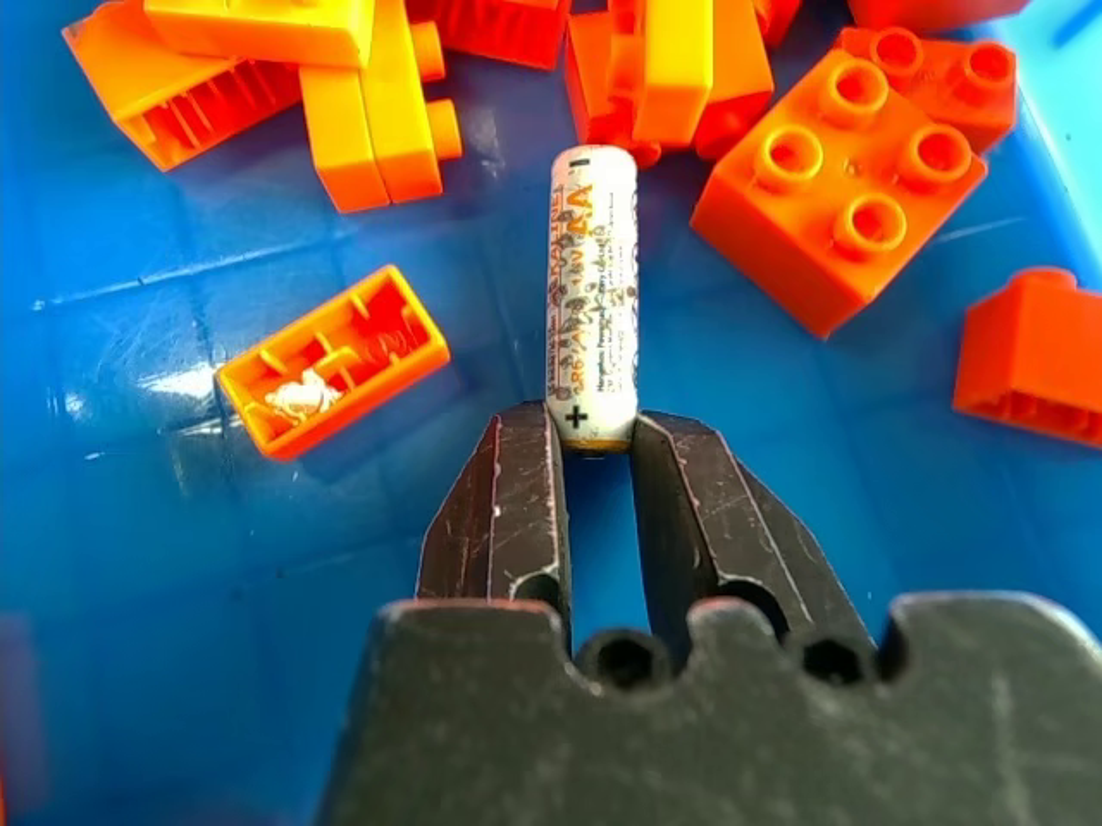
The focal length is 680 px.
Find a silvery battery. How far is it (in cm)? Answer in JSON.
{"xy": [589, 293], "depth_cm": 10.8}
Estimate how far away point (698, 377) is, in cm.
11.6
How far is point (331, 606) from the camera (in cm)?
10.9
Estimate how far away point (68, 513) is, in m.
0.111
